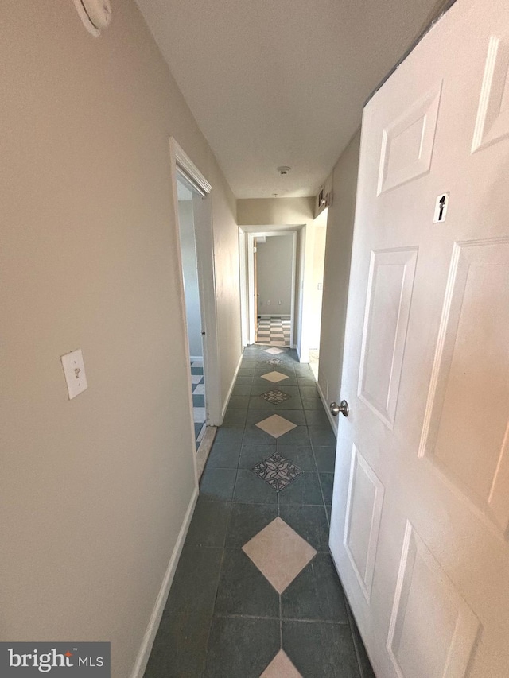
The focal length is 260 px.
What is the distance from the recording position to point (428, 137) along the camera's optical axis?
0.61m

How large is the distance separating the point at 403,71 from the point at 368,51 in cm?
68

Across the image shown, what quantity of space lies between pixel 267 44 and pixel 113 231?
1039 millimetres

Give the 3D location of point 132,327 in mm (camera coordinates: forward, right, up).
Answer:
(914, -433, 40)

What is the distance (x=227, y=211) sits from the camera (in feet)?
9.19

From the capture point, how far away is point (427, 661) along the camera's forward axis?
67 centimetres

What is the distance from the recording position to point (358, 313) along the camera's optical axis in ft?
3.28

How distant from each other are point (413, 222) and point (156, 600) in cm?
170

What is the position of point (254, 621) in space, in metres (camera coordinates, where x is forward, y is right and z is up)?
(1.11, 0.00, -1.22)

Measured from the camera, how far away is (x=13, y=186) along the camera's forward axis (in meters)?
0.49

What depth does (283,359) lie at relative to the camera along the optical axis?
4.22 metres

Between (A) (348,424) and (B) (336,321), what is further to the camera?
(B) (336,321)

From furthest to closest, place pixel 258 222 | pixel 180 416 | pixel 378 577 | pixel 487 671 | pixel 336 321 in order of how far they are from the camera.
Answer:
pixel 258 222
pixel 336 321
pixel 180 416
pixel 378 577
pixel 487 671

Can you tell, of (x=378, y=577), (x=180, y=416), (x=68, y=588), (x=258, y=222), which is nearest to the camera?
(x=68, y=588)

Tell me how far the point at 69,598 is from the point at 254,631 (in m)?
0.86

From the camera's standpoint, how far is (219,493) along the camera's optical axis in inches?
69.2

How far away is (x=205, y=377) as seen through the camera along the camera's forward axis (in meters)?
2.41

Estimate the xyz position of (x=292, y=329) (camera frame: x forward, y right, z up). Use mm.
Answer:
(4754, 697, 176)

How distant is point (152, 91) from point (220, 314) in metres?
1.67

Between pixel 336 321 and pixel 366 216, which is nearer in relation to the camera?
pixel 366 216

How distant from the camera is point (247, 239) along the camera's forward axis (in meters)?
4.42

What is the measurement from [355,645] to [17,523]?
1.35 meters

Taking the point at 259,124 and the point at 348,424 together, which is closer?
the point at 348,424
